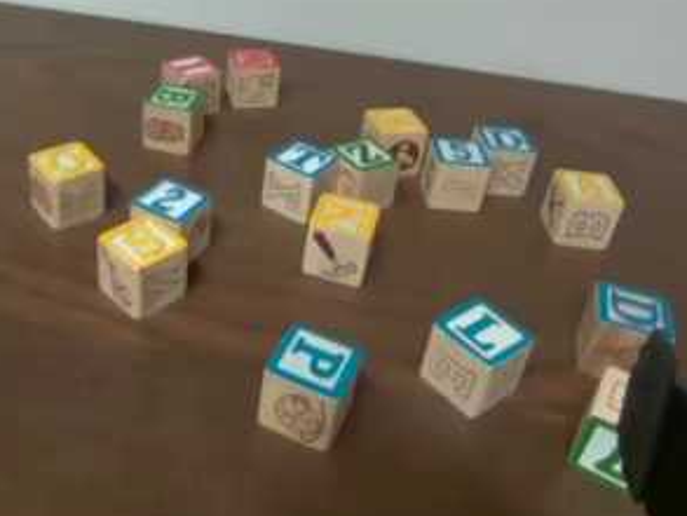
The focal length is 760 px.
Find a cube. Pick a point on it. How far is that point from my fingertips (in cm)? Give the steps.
Where the fingertips would meet: at (234, 457), depth ~ 9.5 cm
Cube: at (308, 383), depth ~ 28.0 cm
Ahead = object depth - fingertip depth = 28.0 - 9.5 = 18.5 cm
Right of the fingertips ~ 2.7 cm
Down from the fingertips ~ 4.1 cm
Distance = sqrt(ahead**2 + right**2 + down**2) = sqrt(18.5**2 + 2.7**2 + 4.1**2) = 19.1 cm
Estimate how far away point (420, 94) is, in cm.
56.2
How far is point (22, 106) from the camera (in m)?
0.50
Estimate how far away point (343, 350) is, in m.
0.29
